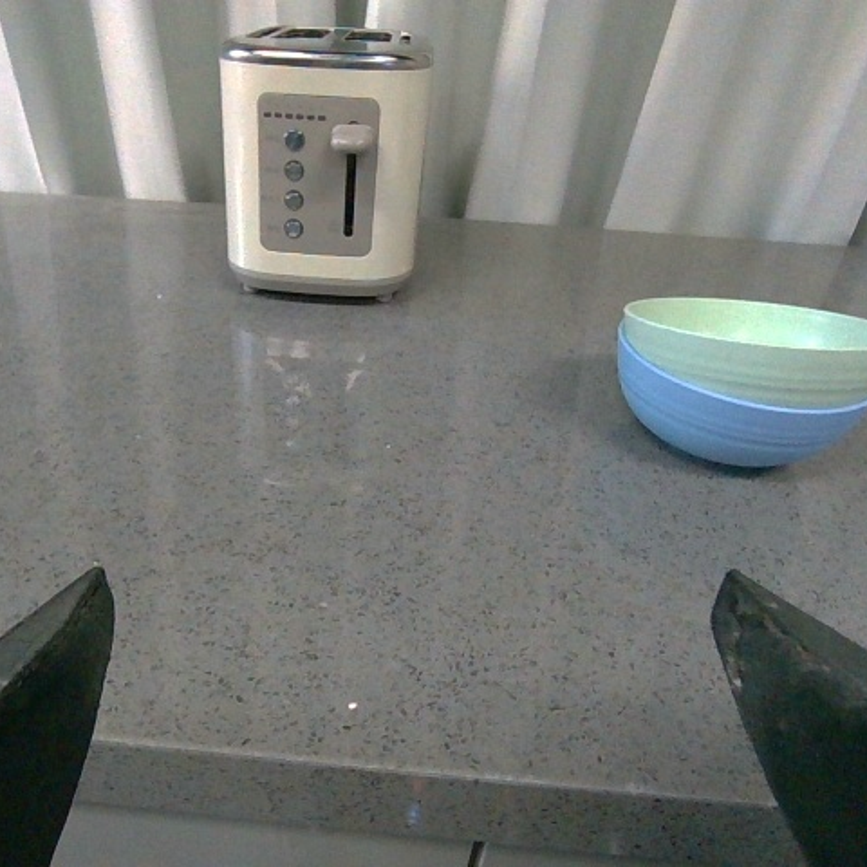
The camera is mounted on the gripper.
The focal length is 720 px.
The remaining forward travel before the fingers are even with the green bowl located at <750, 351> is 23.7 centimetres.
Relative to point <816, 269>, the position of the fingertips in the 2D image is lower.
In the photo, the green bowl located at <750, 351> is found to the right of the gripper.
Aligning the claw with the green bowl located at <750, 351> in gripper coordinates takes 18.6 centimetres right and 6.2 centimetres down.
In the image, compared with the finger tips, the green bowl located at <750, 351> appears higher.
